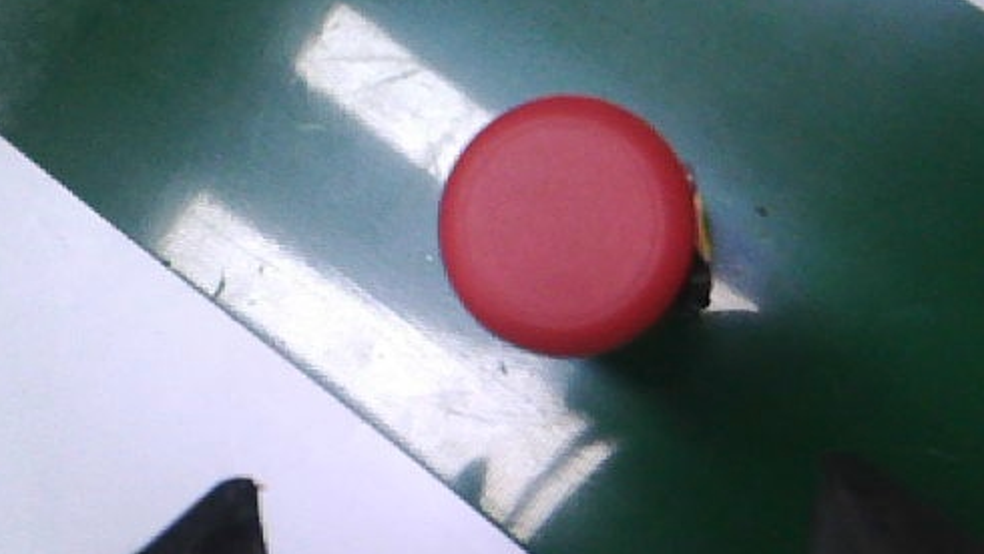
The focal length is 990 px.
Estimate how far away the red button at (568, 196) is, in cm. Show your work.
Real size ~ 3.1 cm
Endpoints: (568, 97), (568, 354)
Size in pixels = 354 - 97 = 257 px
Distance = focal length * real size / size in pixels = 990 * 3.1 / 257 = 11.9 cm
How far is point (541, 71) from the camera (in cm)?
21.7
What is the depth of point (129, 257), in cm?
30.8
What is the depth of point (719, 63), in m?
0.210
